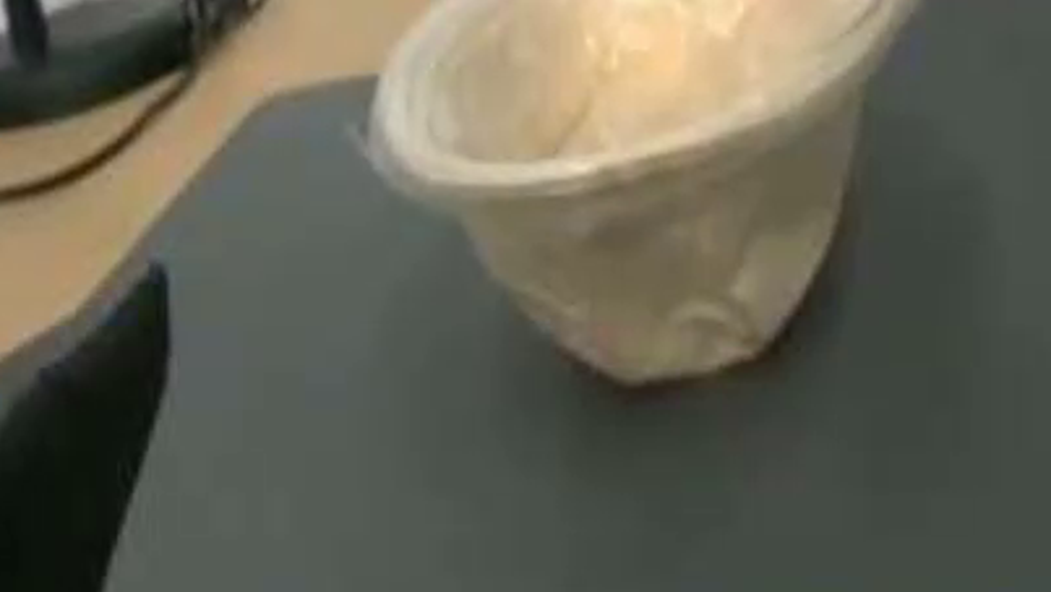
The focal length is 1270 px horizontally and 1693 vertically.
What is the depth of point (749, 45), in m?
0.420
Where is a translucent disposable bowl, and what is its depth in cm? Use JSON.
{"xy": [681, 238], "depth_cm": 30.6}
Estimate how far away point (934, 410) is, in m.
0.325
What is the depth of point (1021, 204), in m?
0.399
